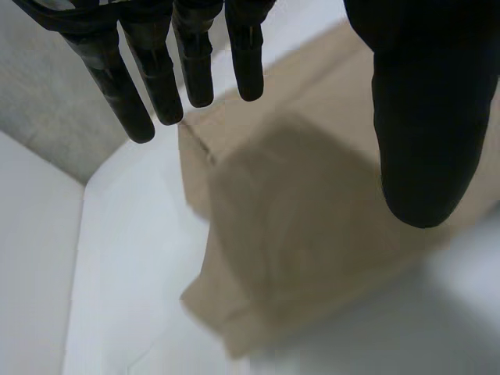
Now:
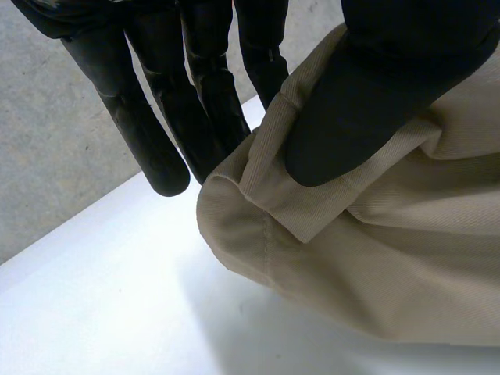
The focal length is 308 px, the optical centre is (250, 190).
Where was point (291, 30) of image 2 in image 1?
out of view
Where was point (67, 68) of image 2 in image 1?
out of view
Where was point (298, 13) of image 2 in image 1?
out of view
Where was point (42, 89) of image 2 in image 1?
out of view
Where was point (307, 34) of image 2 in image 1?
out of view
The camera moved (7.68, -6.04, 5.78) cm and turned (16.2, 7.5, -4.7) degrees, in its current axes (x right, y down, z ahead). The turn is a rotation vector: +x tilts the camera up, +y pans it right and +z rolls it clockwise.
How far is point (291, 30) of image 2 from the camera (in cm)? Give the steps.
In image 1: out of view, so can't triangulate
Depth ≈ 74.2 cm
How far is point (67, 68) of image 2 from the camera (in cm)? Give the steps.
In image 1: out of view, so can't triangulate
Depth ≈ 56.0 cm
